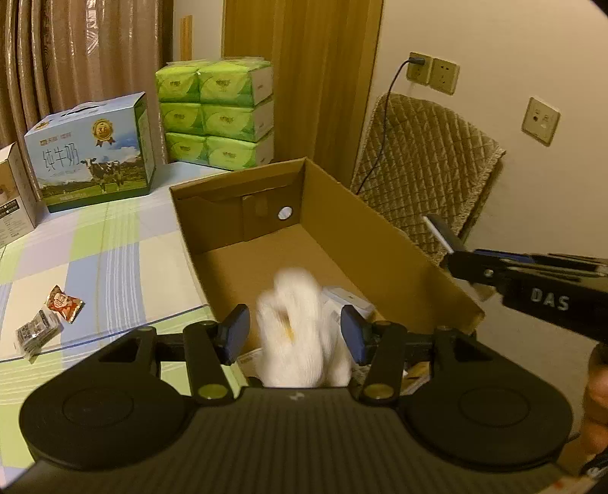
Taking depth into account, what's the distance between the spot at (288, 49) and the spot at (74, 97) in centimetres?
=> 113.7 centimeters.
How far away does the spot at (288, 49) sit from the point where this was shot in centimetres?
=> 63.5 centimeters.
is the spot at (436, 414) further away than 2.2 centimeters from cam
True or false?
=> True.
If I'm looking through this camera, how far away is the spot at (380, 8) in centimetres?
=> 65.7 centimeters.
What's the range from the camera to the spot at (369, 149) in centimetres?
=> 86.2 centimeters.
